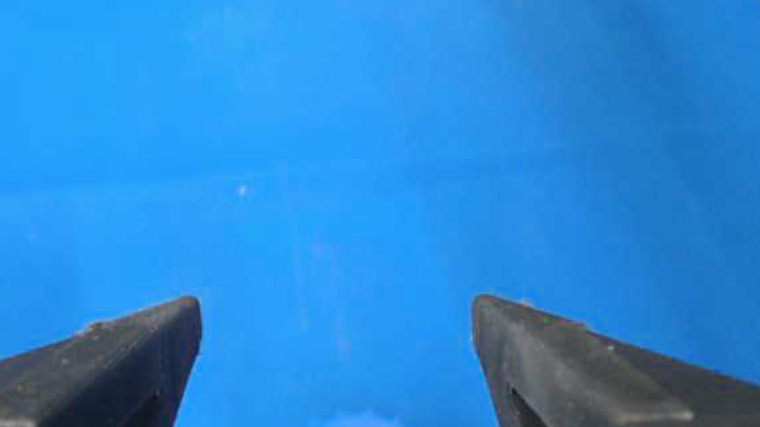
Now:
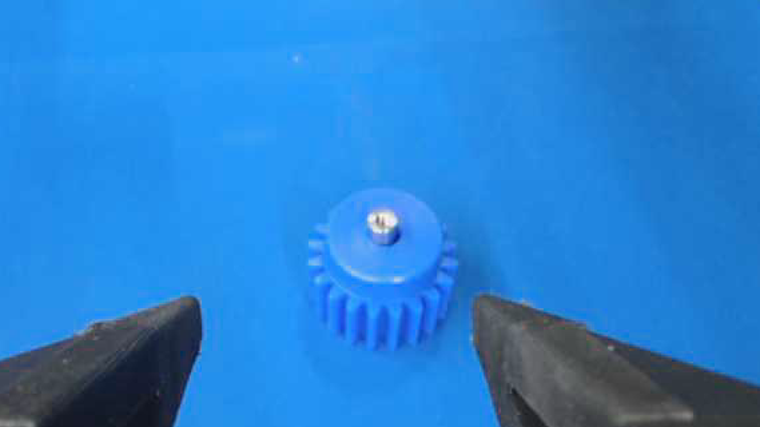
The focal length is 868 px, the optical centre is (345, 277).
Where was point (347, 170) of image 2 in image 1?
[309, 353]
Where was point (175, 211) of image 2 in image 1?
hidden
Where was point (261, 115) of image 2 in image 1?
[197, 274]
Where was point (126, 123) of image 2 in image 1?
[23, 291]
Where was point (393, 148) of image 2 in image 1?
[366, 319]
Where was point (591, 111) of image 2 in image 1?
[611, 259]
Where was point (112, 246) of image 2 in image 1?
out of view
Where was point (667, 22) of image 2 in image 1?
[695, 130]
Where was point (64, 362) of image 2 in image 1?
on the gripper
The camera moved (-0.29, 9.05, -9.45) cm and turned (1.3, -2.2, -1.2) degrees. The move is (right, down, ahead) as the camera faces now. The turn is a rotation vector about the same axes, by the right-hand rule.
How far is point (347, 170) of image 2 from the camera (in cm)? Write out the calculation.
In image 1: (309, 353)
Lens distortion: small
Corrected for the turn = (309, 353) rotated by (-1.3, 2.2, 1.2) degrees = (341, 372)
Disparity in y = 372 - 170 = 202 px
Pixels from centre = 372 - 277 = 95 px
Depth = (focal length * move down - pixels from centre * move ahead) / disparity = (868 * 9.05 - 95 * (-9.45)) / 202 = (7855.4 - (-897.75)) / 202 = 8753.15 / 202 = 43.3 cm
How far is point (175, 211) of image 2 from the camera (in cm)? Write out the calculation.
In image 1: hidden, so can't triangulate
Estimated depth ~ 41.6 cm
